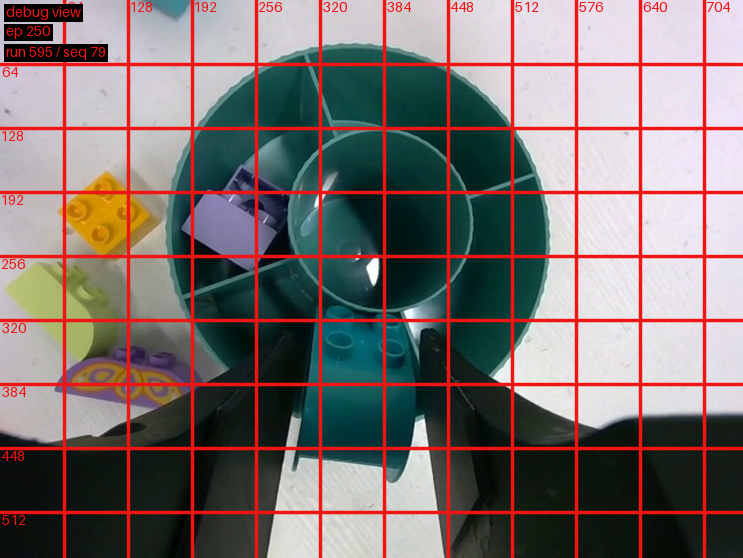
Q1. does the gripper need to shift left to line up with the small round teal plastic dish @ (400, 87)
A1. no

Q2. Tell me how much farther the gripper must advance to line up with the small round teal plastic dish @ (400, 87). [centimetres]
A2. 11.3 cm or so.

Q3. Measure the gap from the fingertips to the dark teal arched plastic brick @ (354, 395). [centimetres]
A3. Estimated at 2.5 cm.

